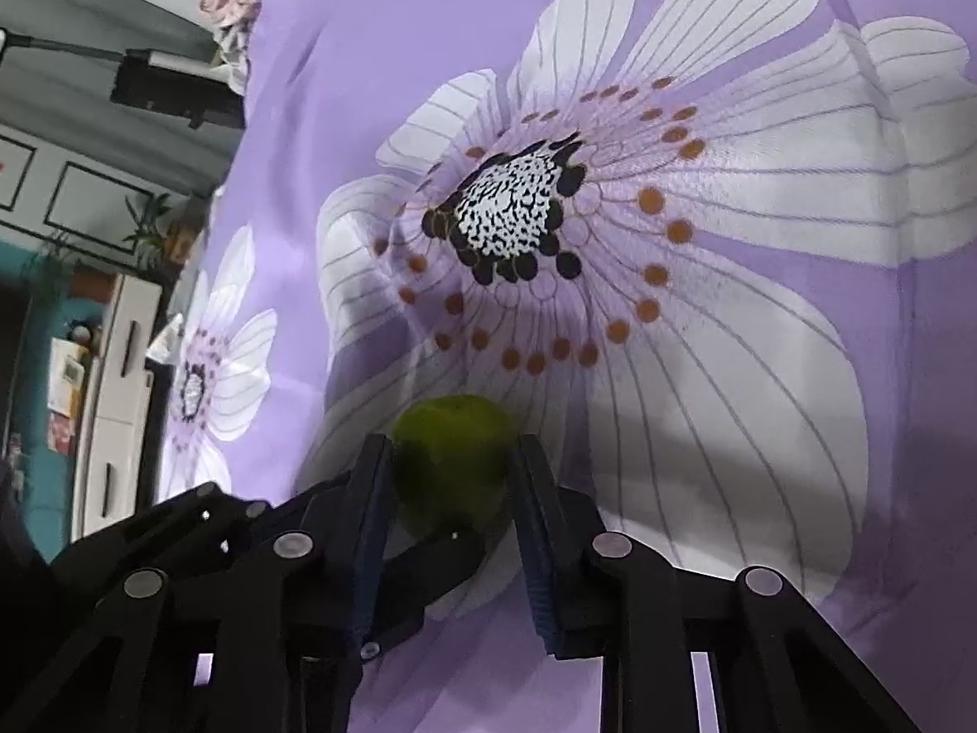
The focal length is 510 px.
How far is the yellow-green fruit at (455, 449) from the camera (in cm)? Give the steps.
Actual size ≈ 3.2 cm
Opposite edges: (451, 396), (462, 526)
Apparent size = √((462 − 451)² + (526 − 396)²) = 130 px
Depth = focal length × actual size / apparent size = 510 × 3.2 / 130 = 12.6 cm
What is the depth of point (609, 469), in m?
0.112
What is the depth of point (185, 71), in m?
1.002
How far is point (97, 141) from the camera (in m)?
1.644
